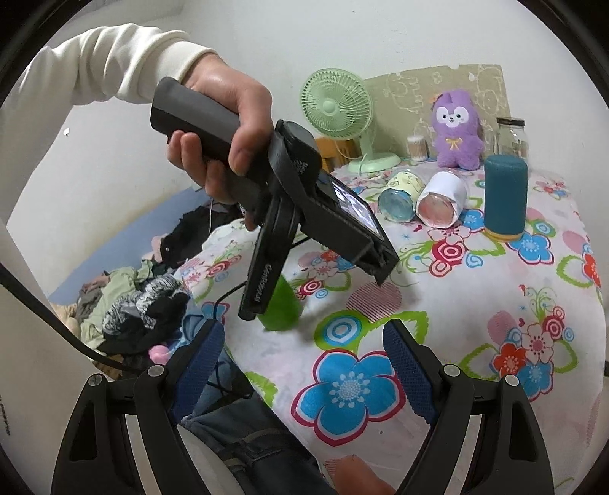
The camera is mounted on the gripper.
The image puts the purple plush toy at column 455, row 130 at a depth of 41.4 cm.
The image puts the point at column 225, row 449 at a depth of 23.7 cm.
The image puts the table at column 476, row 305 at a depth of 17.9 cm.
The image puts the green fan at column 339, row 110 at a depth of 51.4 cm.
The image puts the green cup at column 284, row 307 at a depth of 22.9 cm.
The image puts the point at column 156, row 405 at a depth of 5.1 cm.
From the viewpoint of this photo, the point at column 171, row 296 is 85.1 cm away.
